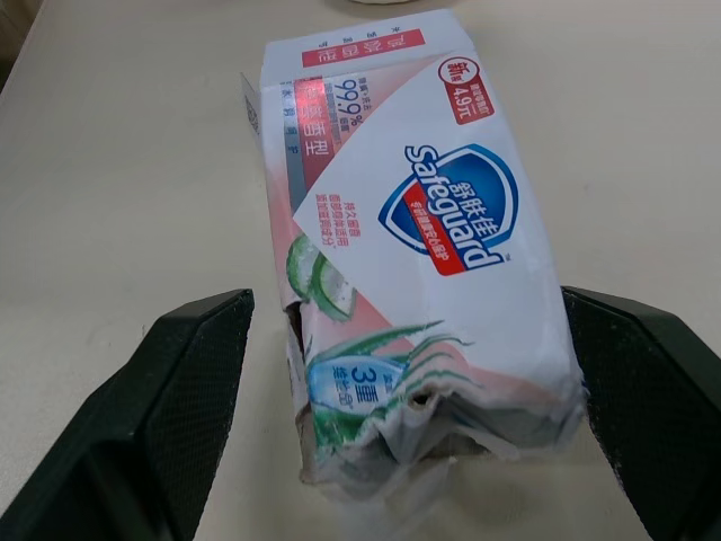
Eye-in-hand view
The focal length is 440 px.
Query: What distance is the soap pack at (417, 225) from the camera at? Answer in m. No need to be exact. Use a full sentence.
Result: In camera coordinates, the soap pack at (417, 225) has a depth of 0.09 metres.
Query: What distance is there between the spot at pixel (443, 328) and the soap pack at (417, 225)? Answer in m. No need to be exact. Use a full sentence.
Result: Measured in 3D, the distance from the spot at pixel (443, 328) to the soap pack at (417, 225) is 0.02 metres.
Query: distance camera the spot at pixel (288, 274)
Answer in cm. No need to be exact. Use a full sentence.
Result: The distance between the lens and the spot at pixel (288, 274) is 8 centimetres.
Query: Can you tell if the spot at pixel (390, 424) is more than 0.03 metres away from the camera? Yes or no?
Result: Yes
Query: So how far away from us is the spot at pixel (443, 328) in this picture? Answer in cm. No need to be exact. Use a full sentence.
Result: Relative to the camera, the spot at pixel (443, 328) sits at a depth of 7 centimetres.
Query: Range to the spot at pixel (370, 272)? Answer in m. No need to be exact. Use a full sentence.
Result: From where the picture was taken, the spot at pixel (370, 272) is about 0.08 metres away.
